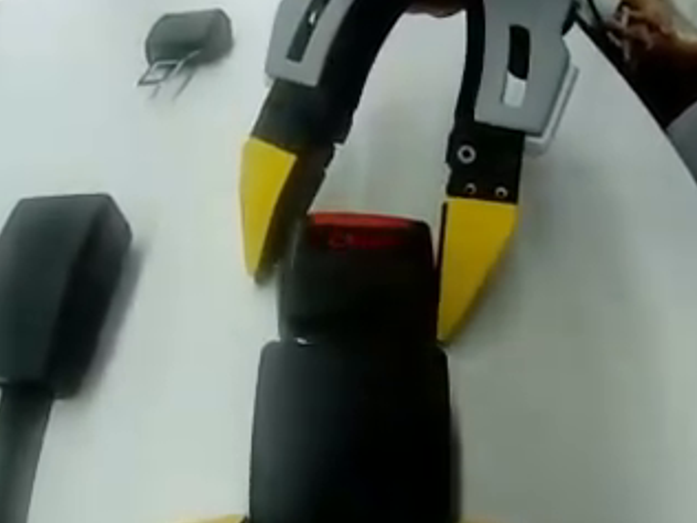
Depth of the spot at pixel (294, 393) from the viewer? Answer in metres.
About 0.109 m

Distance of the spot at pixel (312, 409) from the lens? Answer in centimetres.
About 10.6 cm

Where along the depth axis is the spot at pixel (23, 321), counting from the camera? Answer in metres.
About 0.130 m

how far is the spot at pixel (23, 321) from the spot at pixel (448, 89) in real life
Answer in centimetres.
About 24.6 cm

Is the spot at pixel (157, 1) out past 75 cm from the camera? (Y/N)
N

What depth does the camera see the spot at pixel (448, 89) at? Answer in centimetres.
About 26.0 cm

